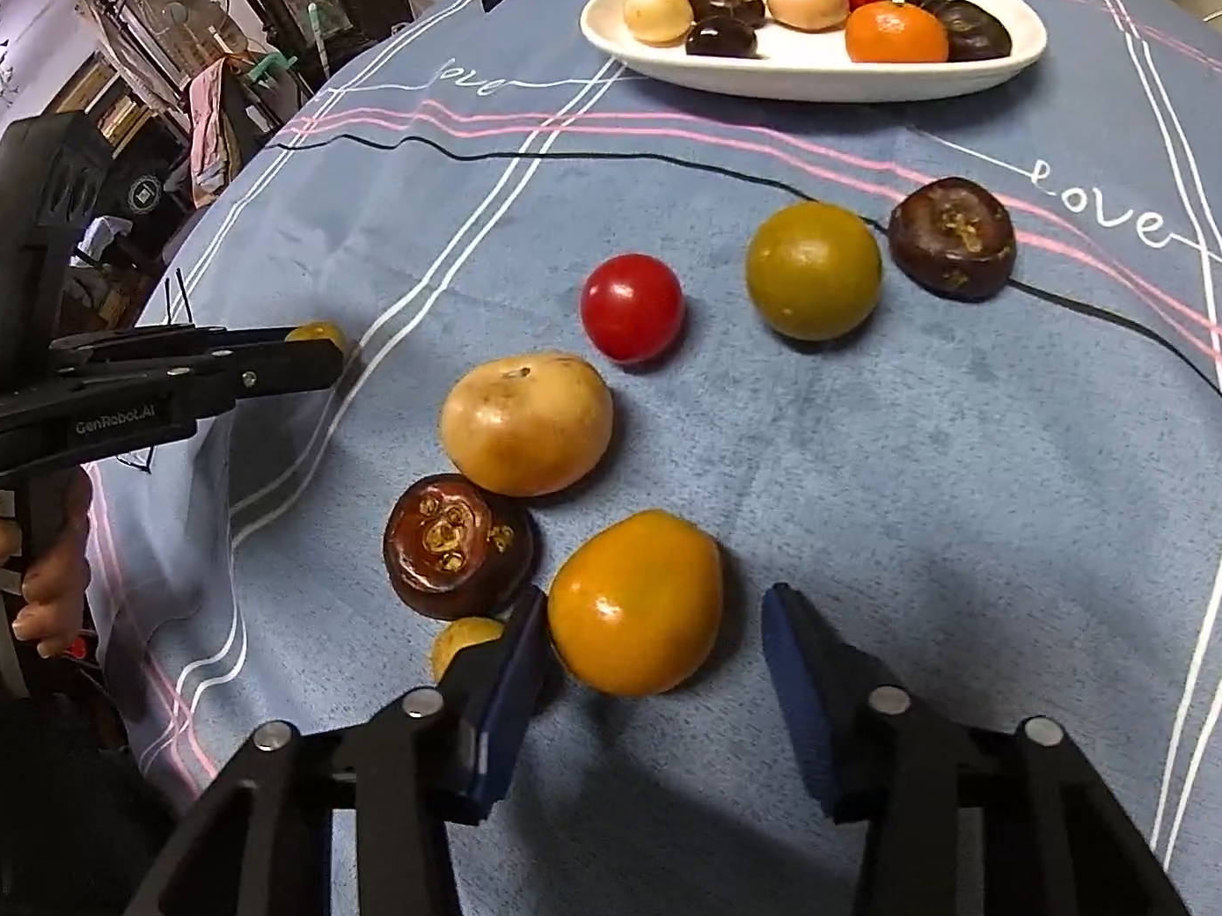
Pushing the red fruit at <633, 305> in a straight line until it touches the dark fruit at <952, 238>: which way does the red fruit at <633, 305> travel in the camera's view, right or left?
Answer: right
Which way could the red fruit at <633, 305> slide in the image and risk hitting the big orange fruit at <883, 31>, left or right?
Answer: right
